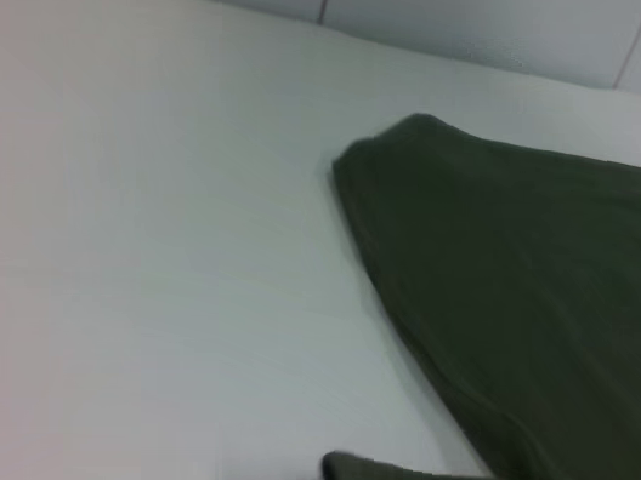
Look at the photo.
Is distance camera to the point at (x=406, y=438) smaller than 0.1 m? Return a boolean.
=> false
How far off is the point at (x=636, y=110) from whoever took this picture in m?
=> It's 0.911 m away.
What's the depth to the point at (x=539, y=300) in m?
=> About 0.433 m from the camera.
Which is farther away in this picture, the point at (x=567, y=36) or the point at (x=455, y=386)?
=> The point at (x=567, y=36) is deeper.
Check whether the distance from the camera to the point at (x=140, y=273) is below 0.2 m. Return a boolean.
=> false
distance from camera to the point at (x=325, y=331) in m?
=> I'd estimate 0.354 m.
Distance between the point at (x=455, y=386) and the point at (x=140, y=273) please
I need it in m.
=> Looks like 0.158 m.
